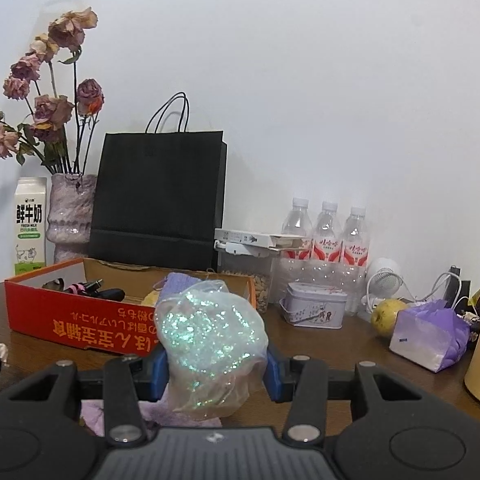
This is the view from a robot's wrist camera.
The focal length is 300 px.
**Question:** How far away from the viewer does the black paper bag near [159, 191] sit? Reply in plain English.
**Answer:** 53.8 cm.

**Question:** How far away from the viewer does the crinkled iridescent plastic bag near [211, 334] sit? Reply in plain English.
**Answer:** 11.9 cm.

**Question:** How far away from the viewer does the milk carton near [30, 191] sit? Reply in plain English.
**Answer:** 53.9 cm.

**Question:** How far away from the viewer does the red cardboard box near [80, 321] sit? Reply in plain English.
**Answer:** 32.6 cm.

